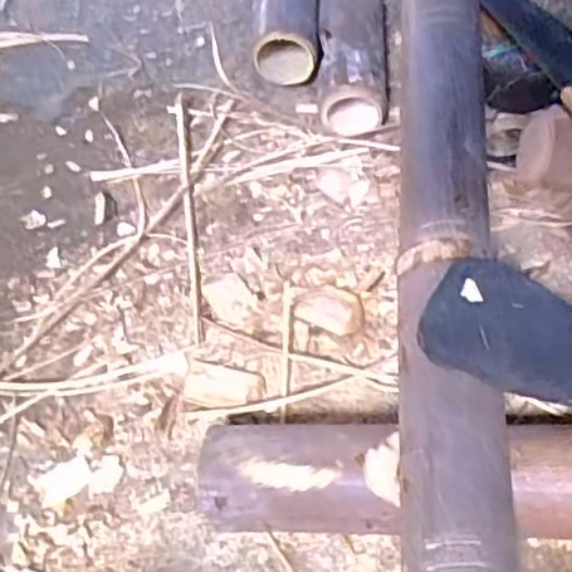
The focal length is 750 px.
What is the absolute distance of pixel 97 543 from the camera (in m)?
0.58

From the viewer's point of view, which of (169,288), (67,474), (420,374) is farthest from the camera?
(169,288)

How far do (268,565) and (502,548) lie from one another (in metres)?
0.18

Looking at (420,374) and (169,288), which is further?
(169,288)

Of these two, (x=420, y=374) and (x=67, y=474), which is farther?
(x=67, y=474)

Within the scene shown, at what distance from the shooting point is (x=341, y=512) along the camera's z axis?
52.0cm

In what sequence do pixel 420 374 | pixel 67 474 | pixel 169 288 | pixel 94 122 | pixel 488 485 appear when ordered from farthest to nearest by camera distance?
pixel 94 122 → pixel 169 288 → pixel 67 474 → pixel 420 374 → pixel 488 485

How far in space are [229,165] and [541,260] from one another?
323 millimetres

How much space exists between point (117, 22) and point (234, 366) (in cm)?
48.8

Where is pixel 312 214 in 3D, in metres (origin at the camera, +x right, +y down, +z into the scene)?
(0.028, -0.068, 0.721)

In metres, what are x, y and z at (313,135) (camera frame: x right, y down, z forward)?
(0.031, -0.150, 0.753)

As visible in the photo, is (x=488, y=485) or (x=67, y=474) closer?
(x=488, y=485)

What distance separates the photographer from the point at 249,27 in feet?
2.92

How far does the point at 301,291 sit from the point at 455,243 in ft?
0.59

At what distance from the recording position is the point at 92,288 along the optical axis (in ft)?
2.32

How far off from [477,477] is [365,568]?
13.0 cm

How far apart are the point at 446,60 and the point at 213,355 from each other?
1.039 ft

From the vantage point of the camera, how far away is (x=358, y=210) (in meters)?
0.72

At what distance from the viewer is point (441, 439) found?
47.1 cm

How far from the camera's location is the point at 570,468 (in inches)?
19.20

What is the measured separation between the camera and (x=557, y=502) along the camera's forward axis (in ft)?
1.59

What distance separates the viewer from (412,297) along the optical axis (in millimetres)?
529

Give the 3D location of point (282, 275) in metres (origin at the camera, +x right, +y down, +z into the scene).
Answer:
(-0.001, -0.008, 0.682)
